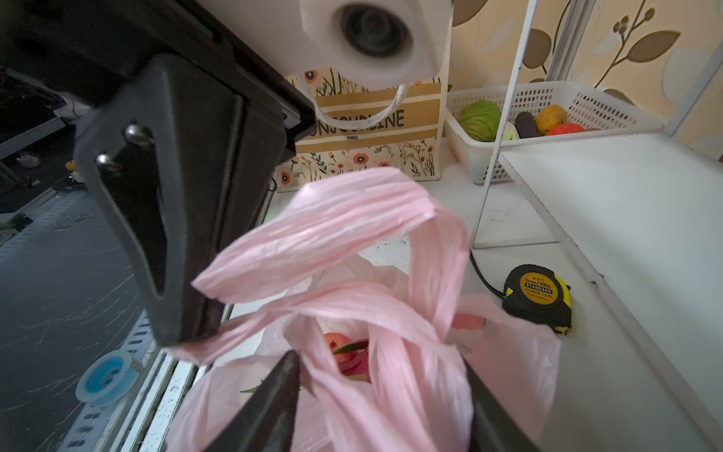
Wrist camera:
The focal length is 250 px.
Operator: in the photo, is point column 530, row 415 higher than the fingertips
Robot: no
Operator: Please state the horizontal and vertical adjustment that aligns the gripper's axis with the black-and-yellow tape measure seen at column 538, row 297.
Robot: right by 0.204 m, down by 0.129 m
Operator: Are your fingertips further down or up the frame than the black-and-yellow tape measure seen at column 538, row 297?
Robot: down
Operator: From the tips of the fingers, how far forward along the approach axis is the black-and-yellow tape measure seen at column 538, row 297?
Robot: 0.169 m
